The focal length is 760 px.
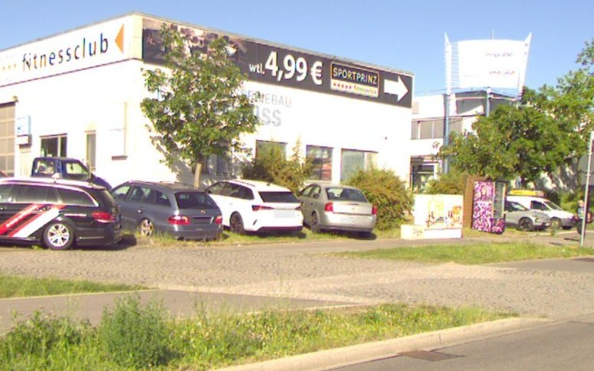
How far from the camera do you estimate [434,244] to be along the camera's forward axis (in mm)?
20558

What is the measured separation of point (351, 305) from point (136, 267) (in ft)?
13.6

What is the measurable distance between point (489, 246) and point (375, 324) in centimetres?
1220

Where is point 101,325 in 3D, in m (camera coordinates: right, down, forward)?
(-1.72, 1.19, 6.50)

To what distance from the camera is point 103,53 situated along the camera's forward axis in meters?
23.7

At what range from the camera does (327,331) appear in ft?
27.4

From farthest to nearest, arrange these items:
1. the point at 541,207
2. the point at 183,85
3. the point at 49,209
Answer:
the point at 541,207 > the point at 183,85 > the point at 49,209

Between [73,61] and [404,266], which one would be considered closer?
[404,266]

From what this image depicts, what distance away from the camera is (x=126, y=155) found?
22.8 meters

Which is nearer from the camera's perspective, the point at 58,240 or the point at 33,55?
the point at 58,240

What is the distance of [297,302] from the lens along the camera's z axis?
32.8ft

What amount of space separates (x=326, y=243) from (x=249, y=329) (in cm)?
1129

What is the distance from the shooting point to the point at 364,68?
102 feet

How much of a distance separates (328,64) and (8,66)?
12.2 metres

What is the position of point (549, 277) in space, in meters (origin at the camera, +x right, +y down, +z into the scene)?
(4.84, 1.74, 15.54)

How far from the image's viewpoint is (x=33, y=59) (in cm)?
2670

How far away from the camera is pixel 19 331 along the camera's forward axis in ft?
21.7

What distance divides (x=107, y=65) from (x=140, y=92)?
5.55ft

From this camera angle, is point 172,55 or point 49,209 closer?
point 49,209

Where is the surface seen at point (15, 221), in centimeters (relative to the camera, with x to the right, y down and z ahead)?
(-583, 70, 1505)

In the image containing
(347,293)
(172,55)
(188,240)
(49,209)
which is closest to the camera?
(347,293)

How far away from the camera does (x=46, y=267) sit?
1215 cm

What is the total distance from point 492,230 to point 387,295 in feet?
50.7
